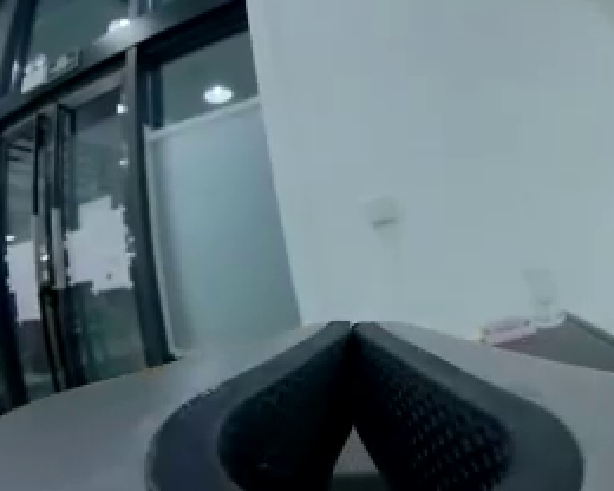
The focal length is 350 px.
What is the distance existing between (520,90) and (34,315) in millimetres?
3107

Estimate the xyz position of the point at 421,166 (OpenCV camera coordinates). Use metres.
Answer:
(0.394, -0.262, 1.161)

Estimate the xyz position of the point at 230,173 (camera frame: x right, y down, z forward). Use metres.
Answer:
(-0.389, -0.351, 1.752)

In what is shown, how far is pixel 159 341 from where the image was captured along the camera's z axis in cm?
186.8

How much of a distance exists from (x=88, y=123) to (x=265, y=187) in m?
1.39

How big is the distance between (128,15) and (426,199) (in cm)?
224.5

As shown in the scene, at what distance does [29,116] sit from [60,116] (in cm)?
45.4

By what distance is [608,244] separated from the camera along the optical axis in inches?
38.66

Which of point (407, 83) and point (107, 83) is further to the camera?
point (107, 83)

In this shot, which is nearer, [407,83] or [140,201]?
[407,83]

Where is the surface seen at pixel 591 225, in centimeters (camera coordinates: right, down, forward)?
(94.3, -1.7, 99.6)

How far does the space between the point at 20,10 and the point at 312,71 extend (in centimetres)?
335.8

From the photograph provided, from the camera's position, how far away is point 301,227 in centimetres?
130.5

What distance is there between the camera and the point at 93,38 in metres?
2.15

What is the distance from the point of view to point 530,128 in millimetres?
1031

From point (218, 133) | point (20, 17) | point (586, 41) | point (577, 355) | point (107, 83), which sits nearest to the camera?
point (577, 355)

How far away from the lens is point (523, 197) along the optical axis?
106.3 cm

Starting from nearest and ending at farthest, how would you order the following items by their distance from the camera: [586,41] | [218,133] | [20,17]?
[586,41] < [218,133] < [20,17]

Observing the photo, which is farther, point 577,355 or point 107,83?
point 107,83

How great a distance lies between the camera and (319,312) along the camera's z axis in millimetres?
1302

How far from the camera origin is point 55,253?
2128mm

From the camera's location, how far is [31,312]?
7.450 feet

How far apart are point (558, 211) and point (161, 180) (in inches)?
74.02
